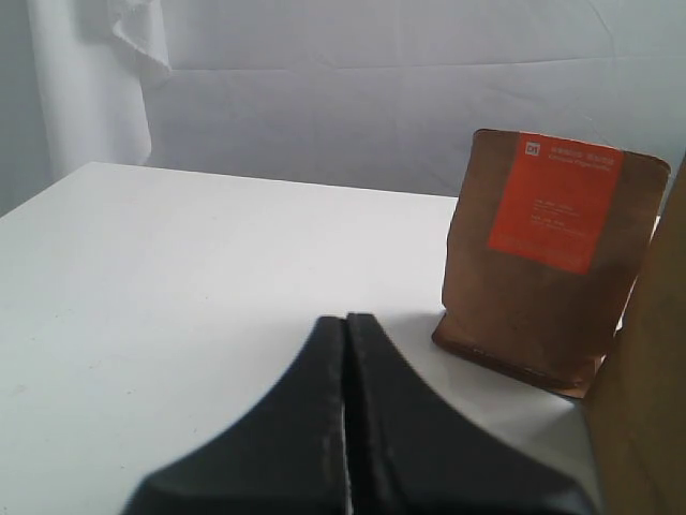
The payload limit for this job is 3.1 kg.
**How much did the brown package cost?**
I can't tell the price of the package from the photo.

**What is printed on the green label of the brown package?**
The label is red-orange, not green.

**the spot at pixel (652,82) or the orange label at pixel (556,204) nearer to camera**
the orange label at pixel (556,204)

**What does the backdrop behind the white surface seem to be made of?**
It seems to be a sheet of thin white fabric or plastic.

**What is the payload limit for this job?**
3.1 kg

